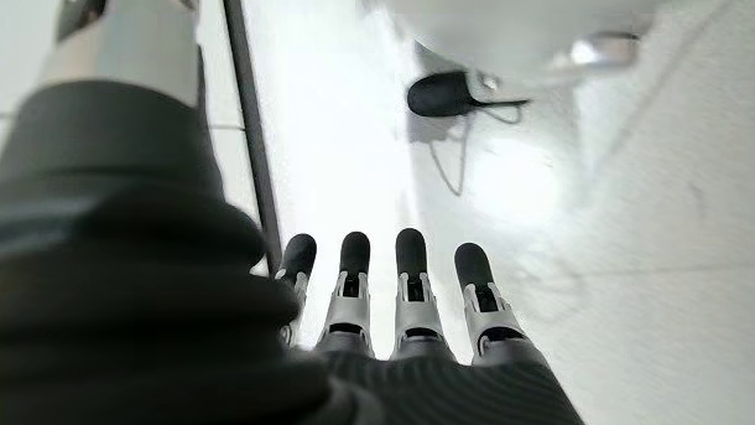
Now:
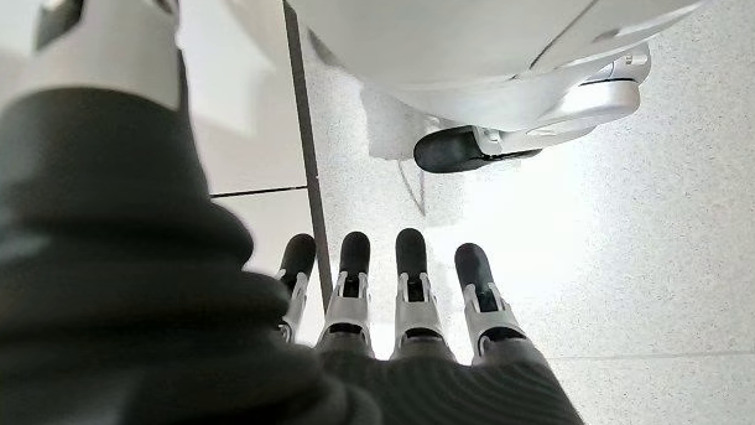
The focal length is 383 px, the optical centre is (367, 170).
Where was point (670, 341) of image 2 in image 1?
[590, 258]
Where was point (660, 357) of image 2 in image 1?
[581, 273]
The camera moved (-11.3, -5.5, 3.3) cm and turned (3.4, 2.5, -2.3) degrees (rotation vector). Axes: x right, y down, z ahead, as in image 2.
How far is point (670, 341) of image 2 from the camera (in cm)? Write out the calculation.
Match in image 1: (590, 258)
Lens distortion: too large to triangulate
Depth by eye ≈ 50.8 cm
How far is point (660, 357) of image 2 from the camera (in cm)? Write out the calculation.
Match in image 1: (581, 273)
Lens distortion: too large to triangulate
Depth by eye ≈ 50.9 cm
